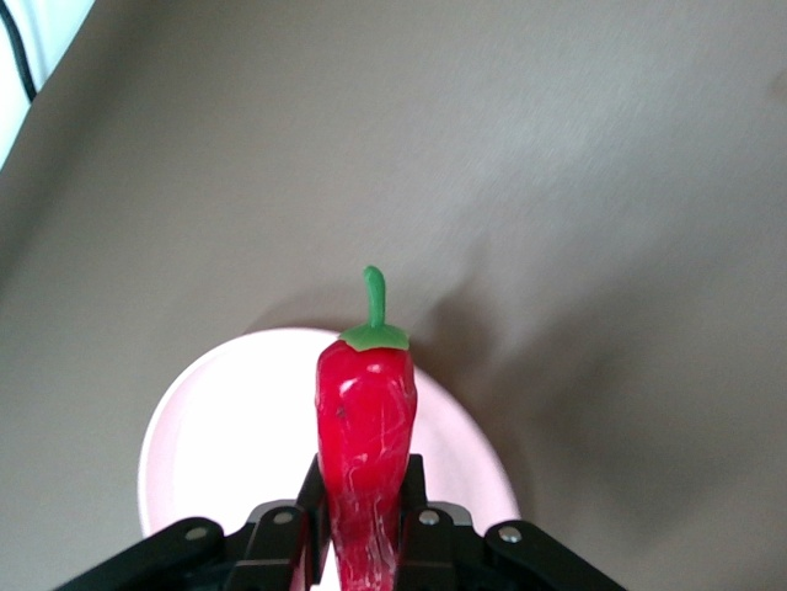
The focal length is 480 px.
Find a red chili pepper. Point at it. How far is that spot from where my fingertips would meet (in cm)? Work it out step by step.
Where the fingertips would meet: at (367, 481), depth ≈ 16.4 cm
Red chili pepper: at (367, 397), depth ≈ 11.8 cm
Ahead = object depth - fingertip depth = 11.8 - 16.4 = -4.6 cm
Right of the fingertips ≈ 0.3 cm
Down from the fingertips ≈ -3.8 cm
Distance = sqrt(ahead^2 + right^2 + down^2) = sqrt((-4.6)^2 + 0.3^2 + (-3.8)^2) = 6.0 cm
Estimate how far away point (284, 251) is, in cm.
24.0
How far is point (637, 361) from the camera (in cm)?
20.3
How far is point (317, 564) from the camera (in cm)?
12.9
